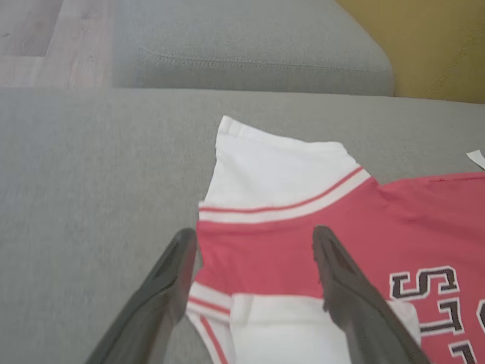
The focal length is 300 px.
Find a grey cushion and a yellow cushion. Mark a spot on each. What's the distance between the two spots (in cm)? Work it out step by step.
Grey cushion: at (230, 34), depth ≈ 51.1 cm
Yellow cushion: at (474, 36), depth ≈ 53.0 cm
Gap across the image ≈ 45.3 cm
Depth gap = 53.0 - 51.1 = 1.9 cm
Distance = √(gap across the image² + depth gap²) = √(45.3² + 1.9²) = 45.3 cm
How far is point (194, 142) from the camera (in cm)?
29.1
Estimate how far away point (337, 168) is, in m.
0.282
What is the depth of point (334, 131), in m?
0.345
